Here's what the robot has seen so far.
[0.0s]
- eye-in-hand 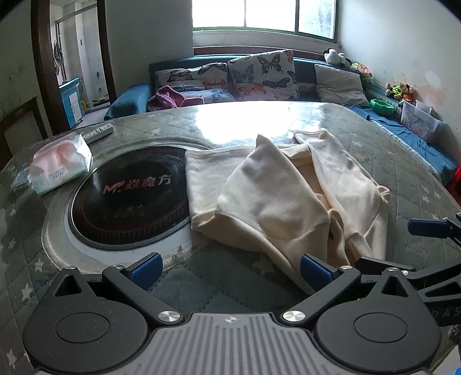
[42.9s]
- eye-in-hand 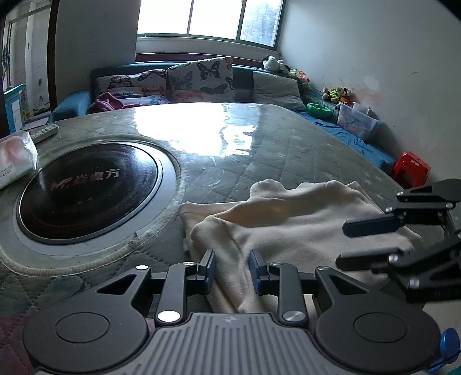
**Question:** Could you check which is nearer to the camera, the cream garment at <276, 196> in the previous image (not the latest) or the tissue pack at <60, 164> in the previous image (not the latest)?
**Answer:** Depth-wise, of the cream garment at <276, 196> in the previous image (not the latest) and the tissue pack at <60, 164> in the previous image (not the latest), the nearer is the cream garment.

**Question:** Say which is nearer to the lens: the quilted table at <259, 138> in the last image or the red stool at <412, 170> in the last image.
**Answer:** From the camera's viewpoint, the closer of the quilted table at <259, 138> in the last image and the red stool at <412, 170> in the last image is the quilted table.

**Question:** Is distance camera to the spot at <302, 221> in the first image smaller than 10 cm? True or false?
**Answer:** false

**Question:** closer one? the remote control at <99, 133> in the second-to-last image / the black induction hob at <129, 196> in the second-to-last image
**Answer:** Of the remote control at <99, 133> in the second-to-last image and the black induction hob at <129, 196> in the second-to-last image, the lower depth value goes to the black induction hob.

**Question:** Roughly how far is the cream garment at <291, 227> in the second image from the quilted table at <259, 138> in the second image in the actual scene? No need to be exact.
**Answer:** Measured point to point, the cream garment at <291, 227> in the second image and the quilted table at <259, 138> in the second image are 27 cm apart.

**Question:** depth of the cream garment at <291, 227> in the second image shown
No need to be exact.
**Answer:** The depth of the cream garment at <291, 227> in the second image shown is 21 cm.

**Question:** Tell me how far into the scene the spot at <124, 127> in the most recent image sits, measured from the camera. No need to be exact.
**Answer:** From the lens, the spot at <124, 127> in the most recent image is about 41 cm away.

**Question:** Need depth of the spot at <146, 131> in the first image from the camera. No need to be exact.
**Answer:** Along the camera's viewing axis, the spot at <146, 131> in the first image is 44 cm out.

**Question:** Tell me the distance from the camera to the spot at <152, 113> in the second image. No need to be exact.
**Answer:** The camera sees the spot at <152, 113> in the second image at a depth of 48 cm.

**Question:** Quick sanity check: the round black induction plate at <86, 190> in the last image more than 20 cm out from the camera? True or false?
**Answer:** true

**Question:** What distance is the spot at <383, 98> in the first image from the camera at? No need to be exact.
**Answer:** In camera coordinates, the spot at <383, 98> in the first image has a depth of 166 cm.

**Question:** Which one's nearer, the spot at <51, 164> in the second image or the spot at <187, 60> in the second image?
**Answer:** Of the spot at <51, 164> in the second image and the spot at <187, 60> in the second image, nearest the camera position is the spot at <51, 164> in the second image.

